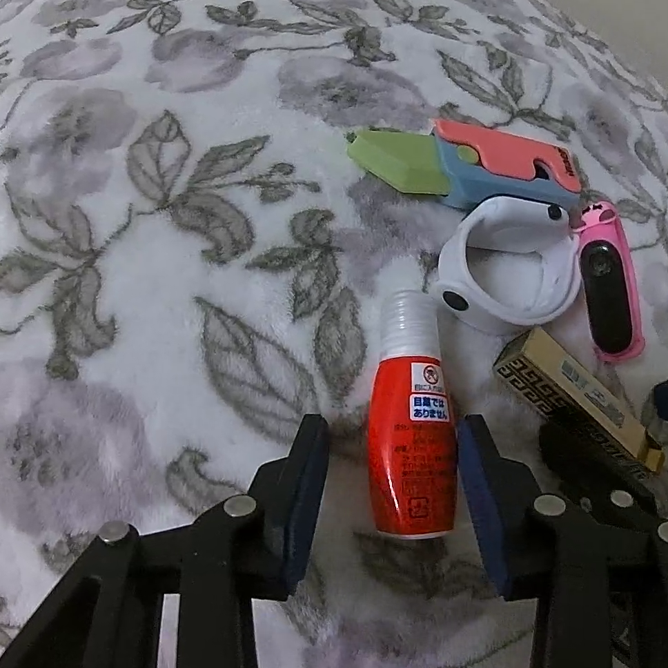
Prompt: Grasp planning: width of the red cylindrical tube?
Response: 2.4 cm

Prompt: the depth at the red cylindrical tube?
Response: 11.6 cm

